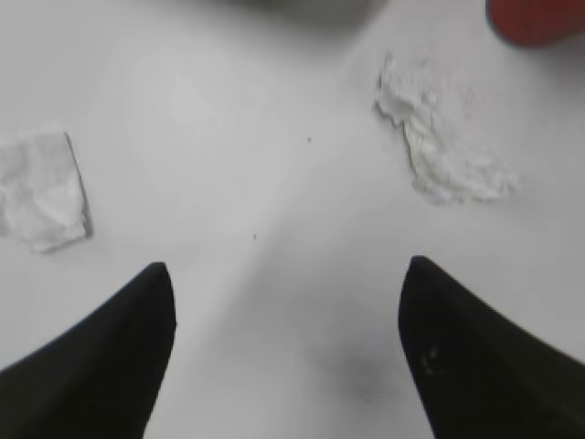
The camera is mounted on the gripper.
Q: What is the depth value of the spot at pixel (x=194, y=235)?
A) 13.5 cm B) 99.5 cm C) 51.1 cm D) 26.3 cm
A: D) 26.3 cm
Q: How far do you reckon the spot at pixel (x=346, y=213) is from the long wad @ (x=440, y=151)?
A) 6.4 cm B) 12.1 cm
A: A) 6.4 cm
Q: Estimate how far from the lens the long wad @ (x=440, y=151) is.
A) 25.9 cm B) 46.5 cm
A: A) 25.9 cm
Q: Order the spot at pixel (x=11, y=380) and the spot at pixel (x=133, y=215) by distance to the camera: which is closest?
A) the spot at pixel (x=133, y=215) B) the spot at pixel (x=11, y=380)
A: B) the spot at pixel (x=11, y=380)
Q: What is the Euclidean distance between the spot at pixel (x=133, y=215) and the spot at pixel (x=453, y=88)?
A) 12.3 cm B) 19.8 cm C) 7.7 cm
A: B) 19.8 cm
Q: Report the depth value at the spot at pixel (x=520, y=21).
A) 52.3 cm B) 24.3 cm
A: B) 24.3 cm
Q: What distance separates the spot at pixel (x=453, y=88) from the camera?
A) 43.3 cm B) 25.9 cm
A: B) 25.9 cm
